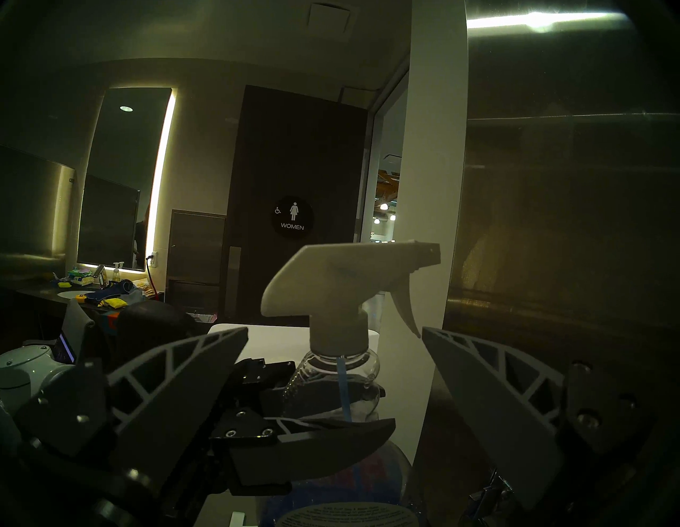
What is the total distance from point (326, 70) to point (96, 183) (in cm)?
201.8

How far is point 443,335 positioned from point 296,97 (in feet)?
6.71

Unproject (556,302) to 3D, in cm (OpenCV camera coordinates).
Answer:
(14.3, 2.7, 14.7)

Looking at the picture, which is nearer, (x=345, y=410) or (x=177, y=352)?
(x=177, y=352)

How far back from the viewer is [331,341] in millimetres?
133

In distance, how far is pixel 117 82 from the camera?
1.66 metres

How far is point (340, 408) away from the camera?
13.1 centimetres

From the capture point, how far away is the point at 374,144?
192.5 cm

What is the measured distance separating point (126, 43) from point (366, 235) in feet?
8.13

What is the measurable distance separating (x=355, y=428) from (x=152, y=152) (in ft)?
7.97

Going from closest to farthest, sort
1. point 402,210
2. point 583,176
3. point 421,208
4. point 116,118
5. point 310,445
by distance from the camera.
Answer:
point 310,445
point 583,176
point 421,208
point 402,210
point 116,118

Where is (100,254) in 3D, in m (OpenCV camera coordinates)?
(-1.918, -0.055, 1.827)

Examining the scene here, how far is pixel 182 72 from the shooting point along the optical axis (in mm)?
1736

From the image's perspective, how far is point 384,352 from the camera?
53.9 cm

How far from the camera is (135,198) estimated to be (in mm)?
1860

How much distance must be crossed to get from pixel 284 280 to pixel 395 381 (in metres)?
0.43

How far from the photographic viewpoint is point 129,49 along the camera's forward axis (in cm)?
155.7

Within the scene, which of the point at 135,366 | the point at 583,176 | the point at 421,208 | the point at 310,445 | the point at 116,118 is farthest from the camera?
the point at 116,118

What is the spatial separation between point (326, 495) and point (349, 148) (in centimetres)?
198.9

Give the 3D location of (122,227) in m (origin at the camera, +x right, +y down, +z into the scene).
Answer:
(-1.708, -0.274, 1.863)

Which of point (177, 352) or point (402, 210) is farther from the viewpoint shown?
point (402, 210)

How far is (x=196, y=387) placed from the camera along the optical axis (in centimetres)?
7.5

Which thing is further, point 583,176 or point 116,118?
point 116,118
